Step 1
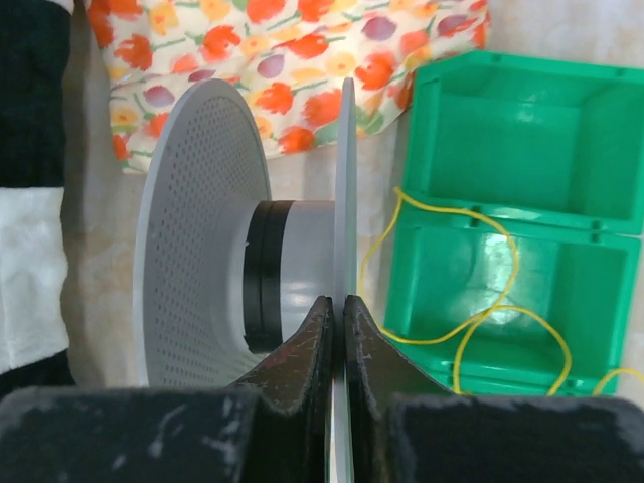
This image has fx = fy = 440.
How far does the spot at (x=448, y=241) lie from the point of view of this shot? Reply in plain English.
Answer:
Depth: 39.6 centimeters.
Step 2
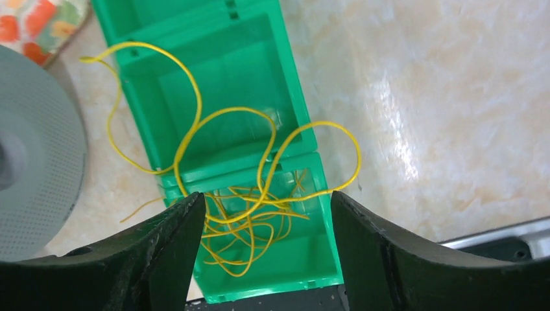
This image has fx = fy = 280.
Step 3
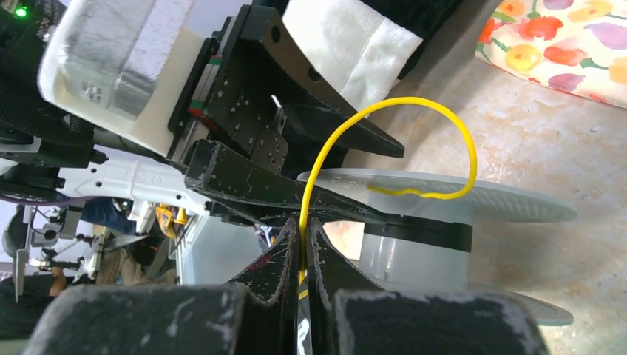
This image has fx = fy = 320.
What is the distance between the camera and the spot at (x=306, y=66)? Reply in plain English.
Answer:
Around 17.1 centimeters.
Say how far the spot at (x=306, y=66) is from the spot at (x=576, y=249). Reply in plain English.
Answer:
Around 25.4 centimeters.
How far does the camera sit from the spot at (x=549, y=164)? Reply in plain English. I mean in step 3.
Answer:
Its depth is about 27.8 centimeters.
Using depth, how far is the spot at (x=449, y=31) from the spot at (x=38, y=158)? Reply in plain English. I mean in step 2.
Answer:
I'd say 41.1 centimeters.
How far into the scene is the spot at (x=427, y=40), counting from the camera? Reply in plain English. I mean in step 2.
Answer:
Estimated at 26.3 centimeters.
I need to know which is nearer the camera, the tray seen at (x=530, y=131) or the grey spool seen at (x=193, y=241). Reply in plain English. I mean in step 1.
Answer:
That's the grey spool.
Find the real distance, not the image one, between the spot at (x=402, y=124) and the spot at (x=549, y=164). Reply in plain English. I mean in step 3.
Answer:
Around 17.8 centimeters, point to point.
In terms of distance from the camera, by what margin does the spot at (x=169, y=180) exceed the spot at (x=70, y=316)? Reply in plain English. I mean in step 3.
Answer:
The gap is 42.3 centimeters.
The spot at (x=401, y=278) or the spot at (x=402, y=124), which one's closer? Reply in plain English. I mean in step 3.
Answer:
The spot at (x=401, y=278) is closer.
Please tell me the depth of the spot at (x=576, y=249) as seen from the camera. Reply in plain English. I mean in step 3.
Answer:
Looks like 25.0 centimeters.
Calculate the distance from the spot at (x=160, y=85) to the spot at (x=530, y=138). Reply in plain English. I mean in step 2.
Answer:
Roughly 37.4 centimeters in a straight line.
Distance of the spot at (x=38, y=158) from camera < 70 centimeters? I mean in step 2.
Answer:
yep
